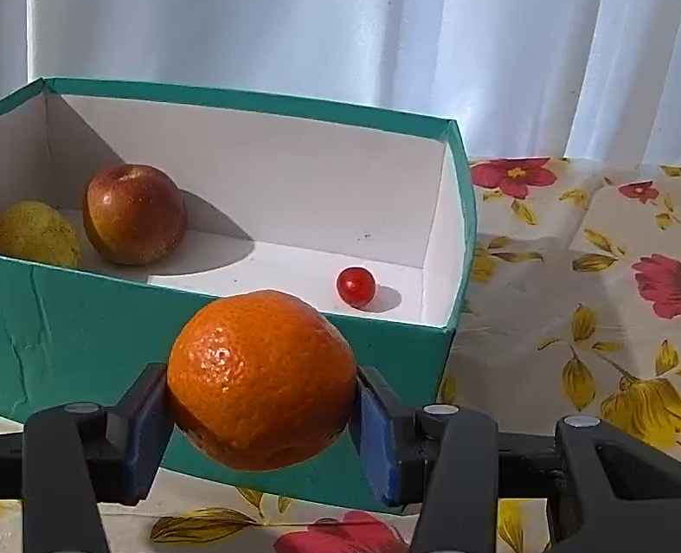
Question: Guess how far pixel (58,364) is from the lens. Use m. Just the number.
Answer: 0.254

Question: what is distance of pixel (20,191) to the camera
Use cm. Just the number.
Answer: 40.7

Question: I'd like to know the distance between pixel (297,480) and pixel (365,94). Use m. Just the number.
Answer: 0.375

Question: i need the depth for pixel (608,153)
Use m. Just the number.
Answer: 0.588

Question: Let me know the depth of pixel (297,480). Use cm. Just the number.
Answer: 26.9

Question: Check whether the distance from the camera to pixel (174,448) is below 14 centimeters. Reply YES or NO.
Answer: NO

